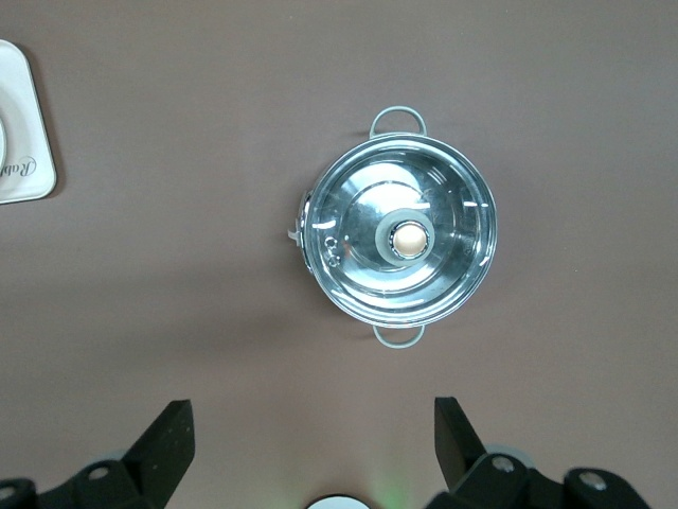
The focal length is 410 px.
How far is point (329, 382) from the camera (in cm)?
67.3
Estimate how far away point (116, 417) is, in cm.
66.9
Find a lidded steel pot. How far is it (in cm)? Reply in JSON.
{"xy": [402, 239], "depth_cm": 45.7}
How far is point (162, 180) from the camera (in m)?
0.613
